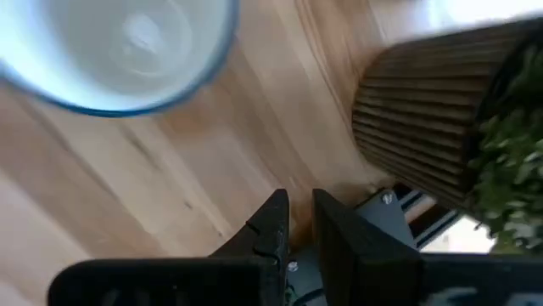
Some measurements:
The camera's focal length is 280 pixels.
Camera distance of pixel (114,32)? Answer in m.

0.180 meters

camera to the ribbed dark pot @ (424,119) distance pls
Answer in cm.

16.9 centimeters

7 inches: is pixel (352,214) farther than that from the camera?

no

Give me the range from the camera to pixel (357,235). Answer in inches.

2.7 inches

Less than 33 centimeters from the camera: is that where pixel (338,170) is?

yes

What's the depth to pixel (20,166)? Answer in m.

0.183 meters

